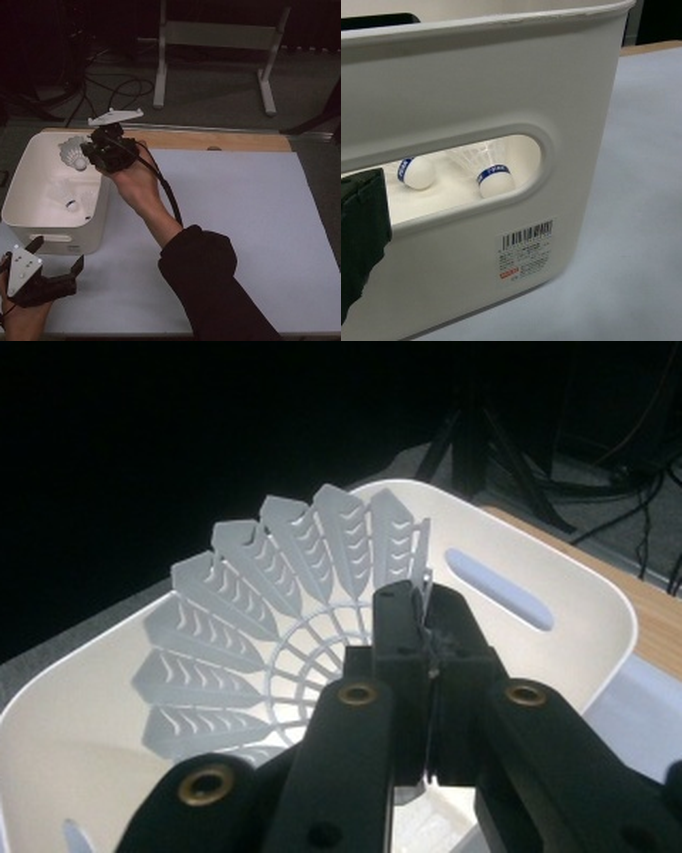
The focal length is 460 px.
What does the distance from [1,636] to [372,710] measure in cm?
142.8

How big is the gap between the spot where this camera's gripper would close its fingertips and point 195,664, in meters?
0.09

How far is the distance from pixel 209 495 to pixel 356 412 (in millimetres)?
497

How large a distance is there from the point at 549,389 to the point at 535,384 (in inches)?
1.46

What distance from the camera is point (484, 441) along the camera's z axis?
1.41 m

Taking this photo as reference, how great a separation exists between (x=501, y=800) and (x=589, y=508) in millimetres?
1563

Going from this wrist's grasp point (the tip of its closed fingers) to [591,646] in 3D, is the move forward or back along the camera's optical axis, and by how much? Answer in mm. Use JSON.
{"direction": "forward", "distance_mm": 122}

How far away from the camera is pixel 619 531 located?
131.2 cm

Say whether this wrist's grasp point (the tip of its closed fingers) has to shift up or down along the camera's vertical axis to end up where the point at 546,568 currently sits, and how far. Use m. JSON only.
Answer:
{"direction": "up", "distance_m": 0.022}

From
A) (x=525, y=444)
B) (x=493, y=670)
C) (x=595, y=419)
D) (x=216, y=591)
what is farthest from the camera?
(x=525, y=444)

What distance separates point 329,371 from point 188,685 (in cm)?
127.6

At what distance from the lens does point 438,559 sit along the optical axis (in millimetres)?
313

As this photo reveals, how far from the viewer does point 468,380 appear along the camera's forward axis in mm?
1279

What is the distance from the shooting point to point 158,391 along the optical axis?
107.1 centimetres

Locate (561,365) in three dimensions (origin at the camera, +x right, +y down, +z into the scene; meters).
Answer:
(0.573, -0.601, 1.164)

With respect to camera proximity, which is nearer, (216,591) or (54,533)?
(216,591)

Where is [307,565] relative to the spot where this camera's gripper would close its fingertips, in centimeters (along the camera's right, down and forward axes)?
(-2.7, -1.8, 6.1)

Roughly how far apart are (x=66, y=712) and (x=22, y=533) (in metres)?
1.05

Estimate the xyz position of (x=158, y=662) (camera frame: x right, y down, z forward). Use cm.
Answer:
(-6.3, 2.2, 16.4)

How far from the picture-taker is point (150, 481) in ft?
3.85

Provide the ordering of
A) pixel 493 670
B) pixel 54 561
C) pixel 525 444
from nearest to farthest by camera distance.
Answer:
1. pixel 493 670
2. pixel 54 561
3. pixel 525 444

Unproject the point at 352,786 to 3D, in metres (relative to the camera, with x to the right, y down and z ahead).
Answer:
(0.002, 0.023, 0.056)

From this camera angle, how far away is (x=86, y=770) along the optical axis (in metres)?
0.25

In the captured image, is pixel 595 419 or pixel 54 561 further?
pixel 595 419

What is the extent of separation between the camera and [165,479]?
119.0 centimetres

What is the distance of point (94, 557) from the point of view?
3.969ft

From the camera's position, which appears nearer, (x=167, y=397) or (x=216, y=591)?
(x=216, y=591)
